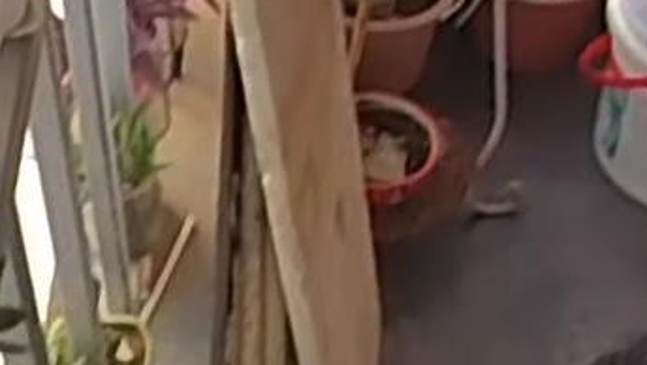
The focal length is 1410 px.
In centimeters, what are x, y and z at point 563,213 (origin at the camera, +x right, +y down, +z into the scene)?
(29.8, 3.8, 176.9)

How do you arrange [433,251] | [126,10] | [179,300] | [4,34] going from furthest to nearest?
1. [433,251]
2. [179,300]
3. [126,10]
4. [4,34]

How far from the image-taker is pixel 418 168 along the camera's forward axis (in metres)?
1.639

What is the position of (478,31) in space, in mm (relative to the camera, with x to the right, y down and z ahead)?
(198, -193, 1799)

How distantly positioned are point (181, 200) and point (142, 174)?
0.921 ft

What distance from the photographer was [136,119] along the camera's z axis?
1.121 metres

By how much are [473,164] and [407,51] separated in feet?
0.527

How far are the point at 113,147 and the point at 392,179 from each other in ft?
1.950

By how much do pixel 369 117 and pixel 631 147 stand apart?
335mm

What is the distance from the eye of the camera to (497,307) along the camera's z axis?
167.5cm

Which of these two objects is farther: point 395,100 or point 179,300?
point 395,100

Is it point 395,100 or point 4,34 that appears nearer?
point 4,34

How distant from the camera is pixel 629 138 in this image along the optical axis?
174.9 centimetres

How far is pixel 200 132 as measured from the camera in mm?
1401

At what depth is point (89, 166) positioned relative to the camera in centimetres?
104.2

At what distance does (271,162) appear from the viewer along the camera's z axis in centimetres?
99.4

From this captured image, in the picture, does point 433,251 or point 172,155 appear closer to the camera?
point 172,155

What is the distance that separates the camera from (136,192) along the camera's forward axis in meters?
1.122

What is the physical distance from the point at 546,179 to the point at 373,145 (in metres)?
0.256

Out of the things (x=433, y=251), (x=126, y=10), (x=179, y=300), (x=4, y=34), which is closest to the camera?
(x=4, y=34)

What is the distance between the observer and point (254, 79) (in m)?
0.906

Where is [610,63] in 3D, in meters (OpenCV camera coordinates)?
(0.347, -0.145, 1.714)

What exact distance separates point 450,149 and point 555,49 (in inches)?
10.64
